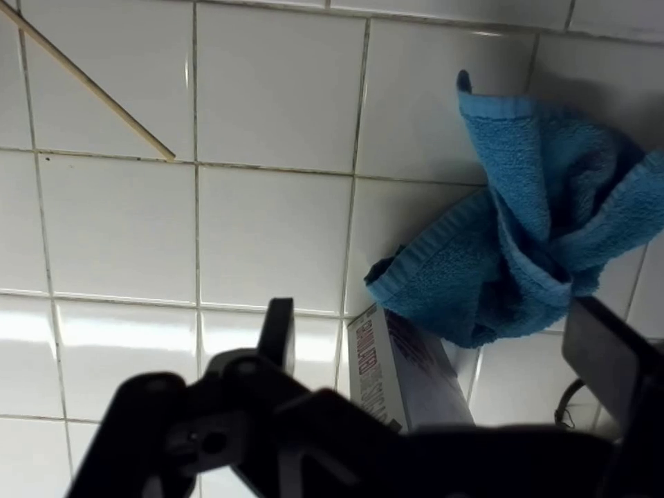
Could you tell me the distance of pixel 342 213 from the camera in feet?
1.209

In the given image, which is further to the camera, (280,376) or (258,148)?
(258,148)

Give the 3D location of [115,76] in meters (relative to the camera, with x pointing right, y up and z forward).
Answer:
(-0.144, 0.115, 0.340)

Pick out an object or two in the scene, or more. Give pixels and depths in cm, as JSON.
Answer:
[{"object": "upright carton", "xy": [377, 366], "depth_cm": 29.7}, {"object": "desk", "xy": [270, 234], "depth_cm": 37.4}, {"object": "blue cloth", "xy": [528, 222], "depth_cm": 30.4}]

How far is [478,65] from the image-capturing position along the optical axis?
1.101 feet

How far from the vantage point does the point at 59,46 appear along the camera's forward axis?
0.335m

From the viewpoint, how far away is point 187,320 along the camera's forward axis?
0.397 meters

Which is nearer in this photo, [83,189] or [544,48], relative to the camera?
[544,48]

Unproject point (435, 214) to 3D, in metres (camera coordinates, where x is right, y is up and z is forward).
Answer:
(0.075, 0.025, 0.368)

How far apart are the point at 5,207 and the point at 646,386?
0.407 metres

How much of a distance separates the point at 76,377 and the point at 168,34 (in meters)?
0.277

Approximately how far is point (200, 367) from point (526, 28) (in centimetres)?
34.3

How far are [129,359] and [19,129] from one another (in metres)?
0.188

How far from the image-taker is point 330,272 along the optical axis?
383 mm

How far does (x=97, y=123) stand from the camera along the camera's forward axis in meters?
0.350

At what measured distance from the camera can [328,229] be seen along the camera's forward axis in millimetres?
372

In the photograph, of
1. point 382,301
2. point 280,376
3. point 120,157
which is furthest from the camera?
point 120,157

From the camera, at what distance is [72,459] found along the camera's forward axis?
0.441m
